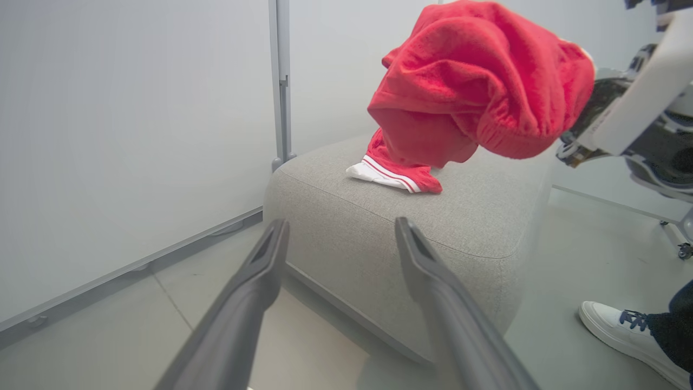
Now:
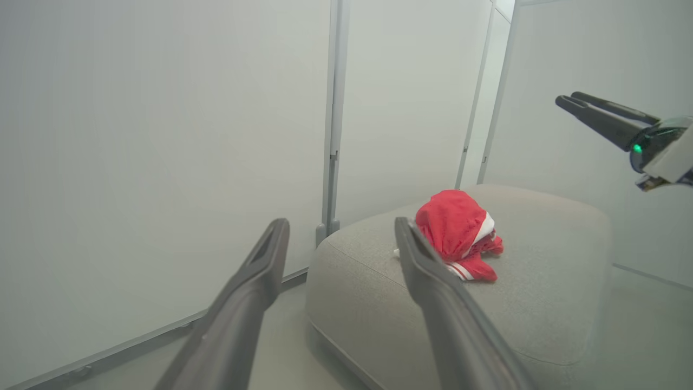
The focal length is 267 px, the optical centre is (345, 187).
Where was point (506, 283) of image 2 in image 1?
[450, 193]
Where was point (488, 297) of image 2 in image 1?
[432, 206]
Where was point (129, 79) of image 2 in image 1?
out of view
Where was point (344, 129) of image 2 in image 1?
[293, 52]
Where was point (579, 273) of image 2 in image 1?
[518, 184]
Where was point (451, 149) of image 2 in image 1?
hidden
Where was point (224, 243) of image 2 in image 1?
[170, 181]
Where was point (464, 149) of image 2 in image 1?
hidden
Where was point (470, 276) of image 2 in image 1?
[417, 188]
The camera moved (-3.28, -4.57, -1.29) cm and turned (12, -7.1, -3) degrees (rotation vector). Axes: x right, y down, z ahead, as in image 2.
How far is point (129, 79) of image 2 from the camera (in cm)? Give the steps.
Same point in image 1: out of view, so can't triangulate
Depth ≈ 47.7 cm
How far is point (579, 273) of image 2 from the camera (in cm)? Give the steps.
Same point in image 1: (518, 184)
Lens distortion: too large to triangulate
Depth ≈ 50.3 cm
